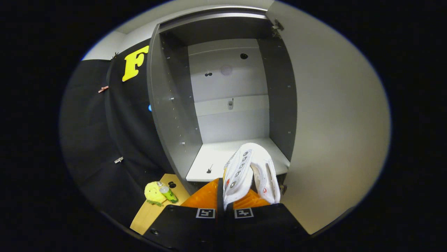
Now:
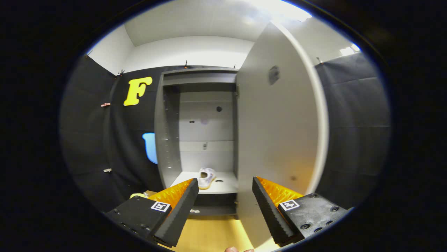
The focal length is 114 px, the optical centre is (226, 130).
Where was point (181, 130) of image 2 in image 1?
[195, 87]
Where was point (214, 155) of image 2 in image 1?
[244, 116]
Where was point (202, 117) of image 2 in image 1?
[222, 67]
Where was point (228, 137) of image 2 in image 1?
[261, 90]
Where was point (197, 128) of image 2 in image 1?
[217, 81]
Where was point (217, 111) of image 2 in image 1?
[241, 58]
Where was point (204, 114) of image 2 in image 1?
[225, 63]
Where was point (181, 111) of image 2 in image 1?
[192, 64]
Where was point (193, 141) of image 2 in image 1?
[213, 99]
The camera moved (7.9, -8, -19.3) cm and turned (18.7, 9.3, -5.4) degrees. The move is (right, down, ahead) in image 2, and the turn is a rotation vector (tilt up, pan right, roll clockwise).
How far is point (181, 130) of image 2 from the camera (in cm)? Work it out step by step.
Match in image 1: (195, 87)
Lens distortion: too large to triangulate
Depth: about 72.4 cm
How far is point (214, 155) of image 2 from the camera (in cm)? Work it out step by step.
Match in image 1: (244, 116)
Lens distortion: too large to triangulate
Depth: about 73.8 cm
